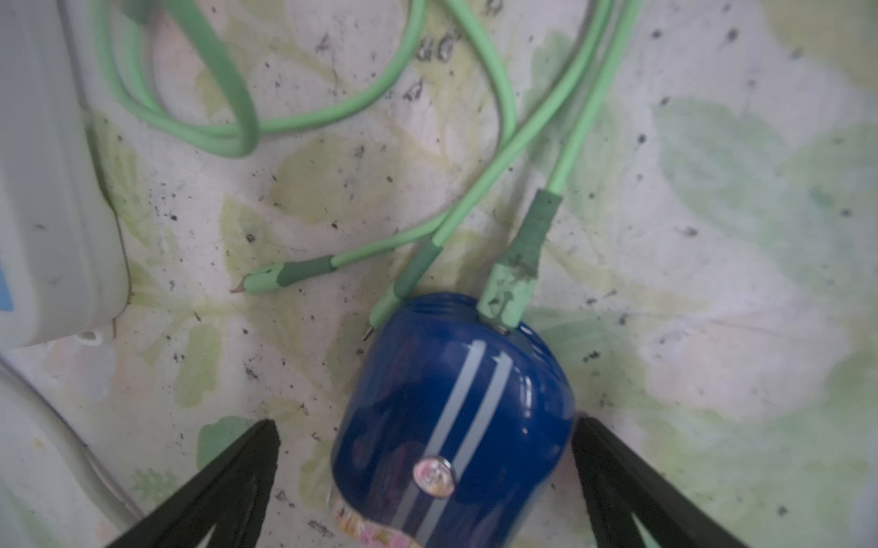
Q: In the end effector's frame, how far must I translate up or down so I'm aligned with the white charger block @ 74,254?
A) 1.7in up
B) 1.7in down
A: A)
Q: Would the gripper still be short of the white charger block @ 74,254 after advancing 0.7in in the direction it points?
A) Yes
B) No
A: A)
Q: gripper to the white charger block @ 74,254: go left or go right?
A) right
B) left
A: B)
